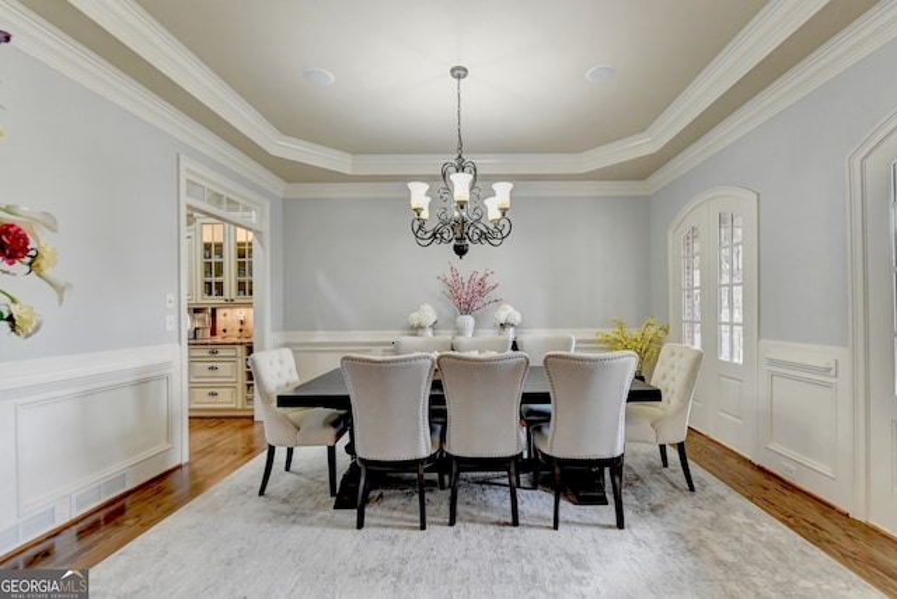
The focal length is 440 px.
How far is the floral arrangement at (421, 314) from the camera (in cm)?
491.8
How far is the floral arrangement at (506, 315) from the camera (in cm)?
489.1
